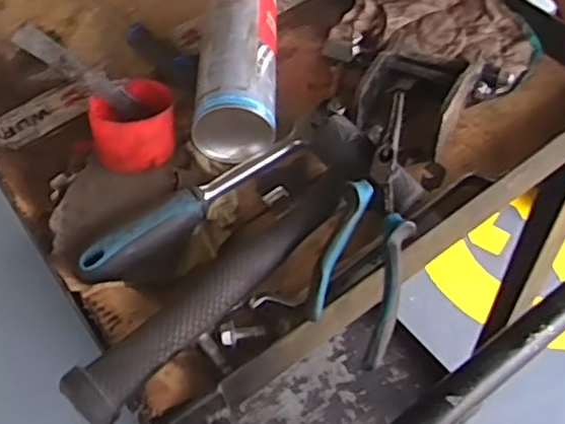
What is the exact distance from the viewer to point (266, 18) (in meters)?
0.572

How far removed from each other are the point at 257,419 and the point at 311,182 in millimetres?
764

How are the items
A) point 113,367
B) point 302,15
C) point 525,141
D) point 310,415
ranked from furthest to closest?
point 310,415 > point 302,15 > point 525,141 > point 113,367

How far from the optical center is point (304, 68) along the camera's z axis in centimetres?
60.8

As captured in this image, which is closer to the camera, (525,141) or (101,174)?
(101,174)

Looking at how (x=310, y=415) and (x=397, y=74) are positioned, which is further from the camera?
(x=310, y=415)

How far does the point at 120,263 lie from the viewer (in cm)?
46.3

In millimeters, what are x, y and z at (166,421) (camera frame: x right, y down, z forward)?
(-67, 122, 381)

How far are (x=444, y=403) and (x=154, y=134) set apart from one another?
28.5 centimetres

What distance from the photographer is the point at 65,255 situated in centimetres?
47.3

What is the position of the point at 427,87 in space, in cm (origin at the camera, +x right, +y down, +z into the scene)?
(12.3, -10.5, 55.8)

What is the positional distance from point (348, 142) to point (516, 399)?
2.941 feet

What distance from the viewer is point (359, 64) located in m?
0.571

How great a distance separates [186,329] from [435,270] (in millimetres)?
1091

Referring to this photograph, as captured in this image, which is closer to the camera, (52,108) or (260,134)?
(260,134)

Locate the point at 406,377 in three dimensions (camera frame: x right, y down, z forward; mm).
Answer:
(228, 305, 1211)

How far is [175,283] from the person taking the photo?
1.571 feet

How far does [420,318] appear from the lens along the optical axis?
4.306 feet

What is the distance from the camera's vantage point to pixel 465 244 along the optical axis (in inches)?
56.52

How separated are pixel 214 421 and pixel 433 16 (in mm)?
426

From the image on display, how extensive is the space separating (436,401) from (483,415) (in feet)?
2.846

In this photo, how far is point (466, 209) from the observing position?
484 millimetres

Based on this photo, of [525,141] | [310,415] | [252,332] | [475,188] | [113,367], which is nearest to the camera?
[113,367]
